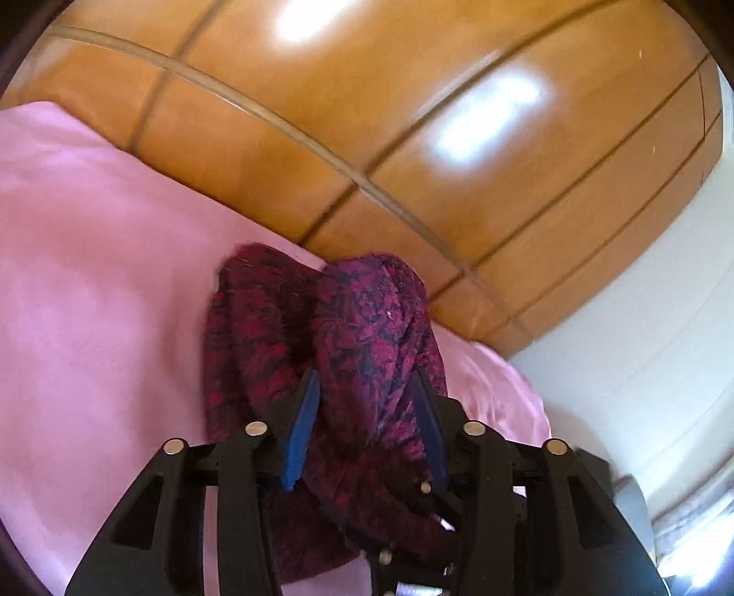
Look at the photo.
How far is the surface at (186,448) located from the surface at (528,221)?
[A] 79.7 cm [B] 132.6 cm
A
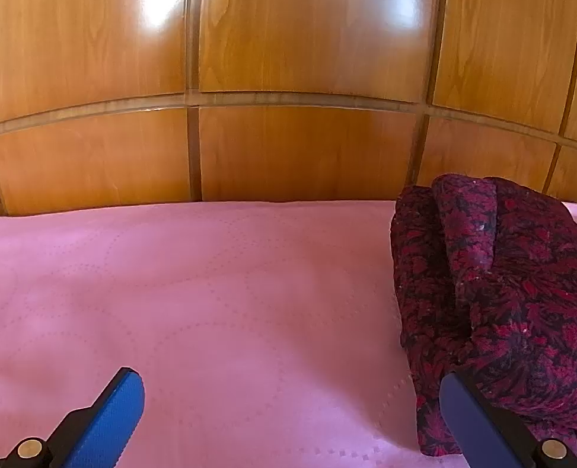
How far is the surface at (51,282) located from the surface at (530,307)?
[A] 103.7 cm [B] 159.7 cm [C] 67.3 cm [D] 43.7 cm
D
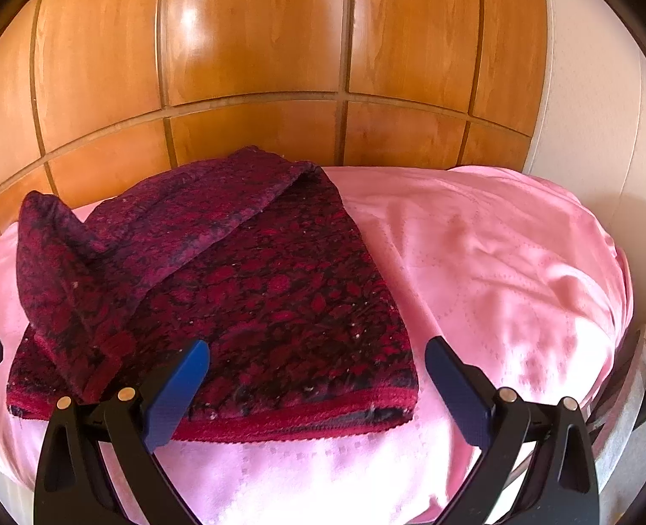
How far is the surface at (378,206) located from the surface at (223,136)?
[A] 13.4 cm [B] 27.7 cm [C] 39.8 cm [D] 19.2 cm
C
